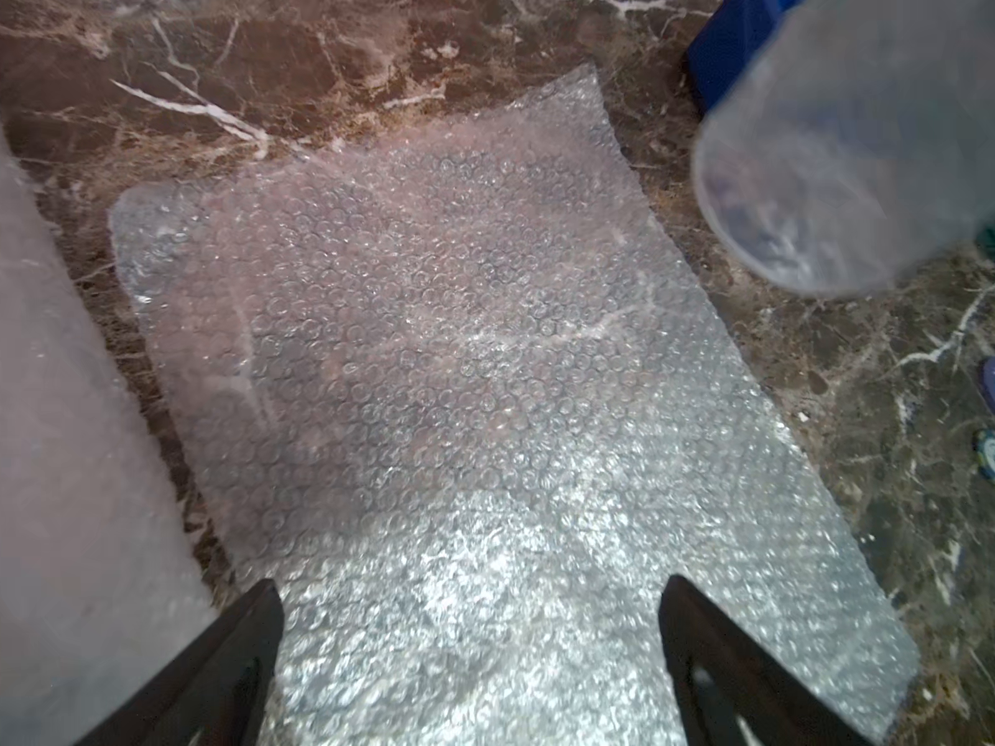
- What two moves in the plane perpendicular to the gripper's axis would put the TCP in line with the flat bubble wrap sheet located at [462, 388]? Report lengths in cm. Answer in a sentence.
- It's 0.3 centimeters to the left and 2.4 centimeters down.
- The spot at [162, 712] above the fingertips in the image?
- No.
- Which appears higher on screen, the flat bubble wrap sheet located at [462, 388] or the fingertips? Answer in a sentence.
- In the camera image, the flat bubble wrap sheet located at [462, 388] appears higher than the fingertips.
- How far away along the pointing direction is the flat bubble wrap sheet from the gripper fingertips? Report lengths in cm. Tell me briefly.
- Looks like 13.1 centimeters.
